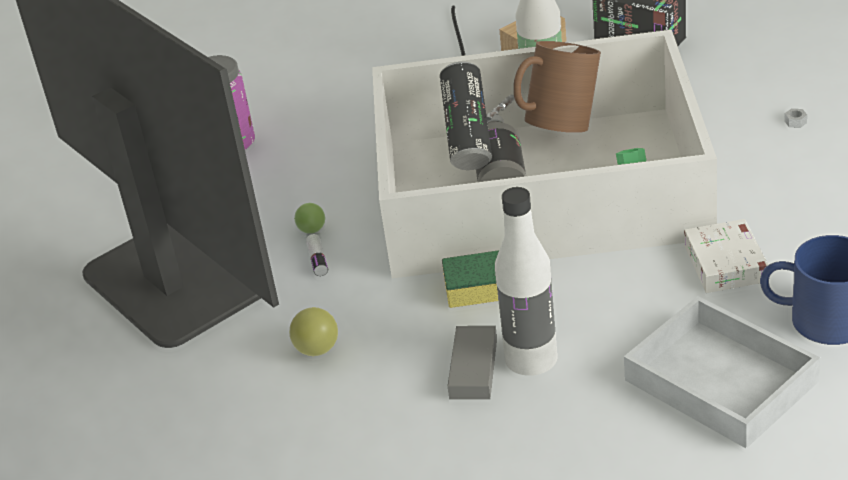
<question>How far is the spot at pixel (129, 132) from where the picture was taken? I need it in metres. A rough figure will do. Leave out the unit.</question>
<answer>1.8</answer>
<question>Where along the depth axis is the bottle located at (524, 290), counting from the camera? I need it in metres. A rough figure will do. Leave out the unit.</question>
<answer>1.7</answer>
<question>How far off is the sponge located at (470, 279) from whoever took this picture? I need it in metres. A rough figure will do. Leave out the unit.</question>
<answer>1.8</answer>
